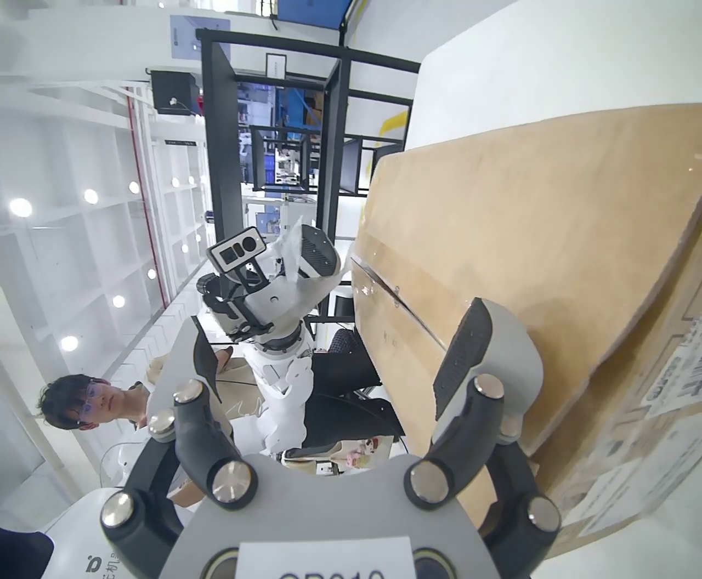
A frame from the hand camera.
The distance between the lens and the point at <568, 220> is 0.095 meters.
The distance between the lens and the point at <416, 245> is 0.211 meters.
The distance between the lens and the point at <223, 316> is 0.230 meters.
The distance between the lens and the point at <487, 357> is 0.077 meters.
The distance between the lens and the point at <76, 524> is 0.336 meters.
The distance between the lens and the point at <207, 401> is 0.076 meters.
